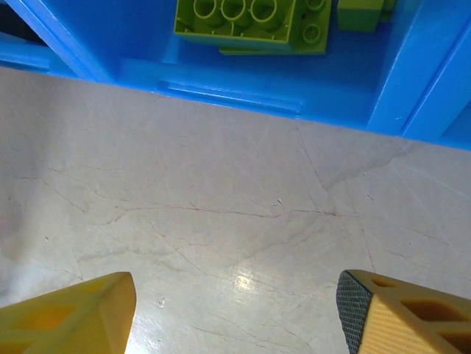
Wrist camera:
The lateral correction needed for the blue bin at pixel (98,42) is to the left.
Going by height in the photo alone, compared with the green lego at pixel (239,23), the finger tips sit lower.
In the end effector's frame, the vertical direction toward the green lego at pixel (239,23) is up.
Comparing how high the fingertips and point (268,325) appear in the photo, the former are higher.
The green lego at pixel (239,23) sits 12.4 cm from the gripper's fingertips.
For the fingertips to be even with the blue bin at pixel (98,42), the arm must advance 8.4 cm.
